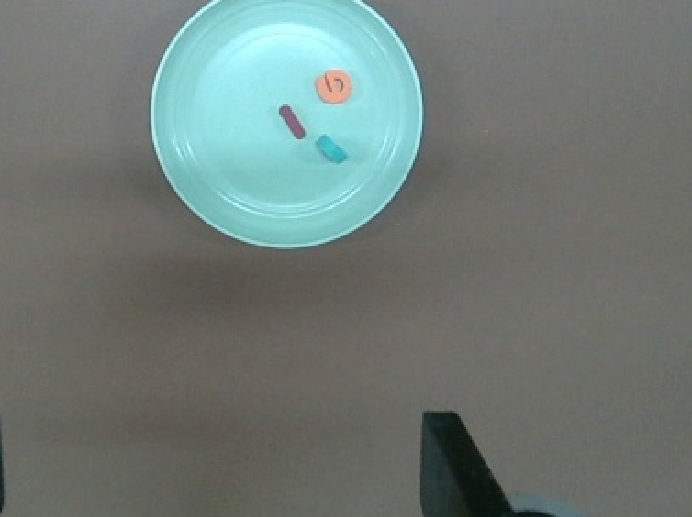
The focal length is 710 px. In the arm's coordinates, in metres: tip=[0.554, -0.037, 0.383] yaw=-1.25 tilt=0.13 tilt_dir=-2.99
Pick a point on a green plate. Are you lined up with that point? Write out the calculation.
Green plate: at (246, 57)
Spot straight below the gripper: (256, 129)
Gap right in the image ≈ -0.006 m
Gap up in the image ≈ 0.055 m
Image right, in the arm's axes = (cos(yaw), sin(yaw)) = (cos(-1.25), sin(-1.25)) = (0.315, -0.949)
Image up, in the arm's axes = (-sin(yaw), cos(yaw)) = (0.949, 0.315)
Move = gap right * image right + gap up * image up = -0.006 * (0.315, -0.949) + 0.055 * (0.949, 0.315) = (0.050, 0.023) m
New position = tip + move = (0.554, -0.037) + (0.050, 0.023) = (0.604, -0.014) m
Distance to move = sqrt(0.050^2 + 0.023^2) = 0.055 m
Lined up (within 0.02 m)? 0.055 >= 0.02, so no
